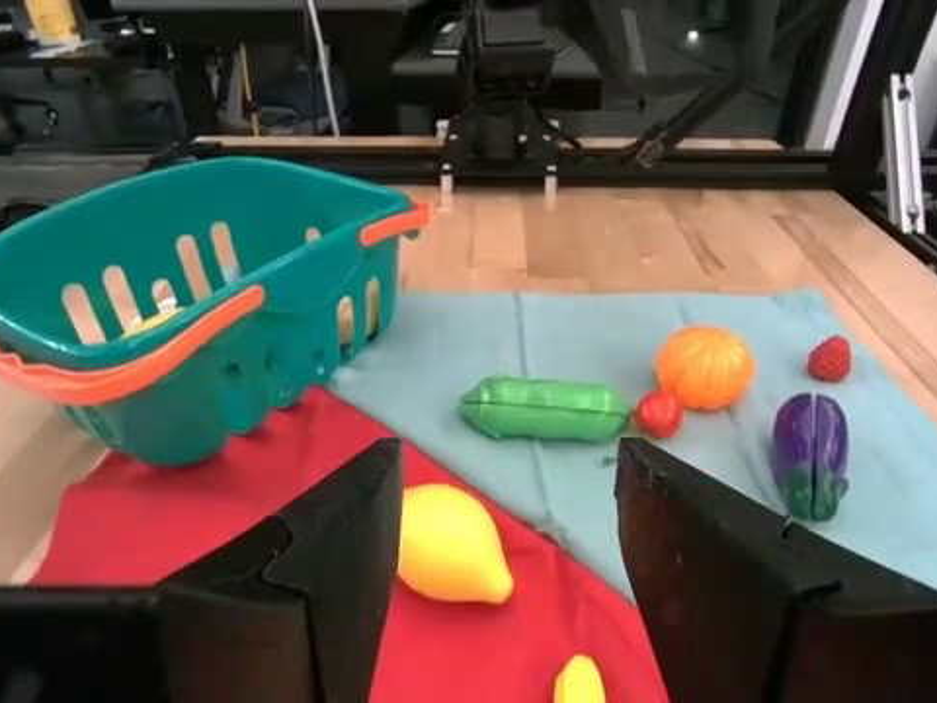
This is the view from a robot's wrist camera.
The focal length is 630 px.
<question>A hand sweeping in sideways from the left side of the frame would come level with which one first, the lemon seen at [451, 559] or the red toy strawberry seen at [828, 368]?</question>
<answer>The lemon.</answer>
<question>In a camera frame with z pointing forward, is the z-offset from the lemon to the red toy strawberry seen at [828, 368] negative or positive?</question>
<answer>Positive.</answer>
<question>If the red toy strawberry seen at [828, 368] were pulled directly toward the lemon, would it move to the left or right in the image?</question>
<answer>Left.</answer>
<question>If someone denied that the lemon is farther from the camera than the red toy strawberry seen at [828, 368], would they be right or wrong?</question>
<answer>Right.</answer>
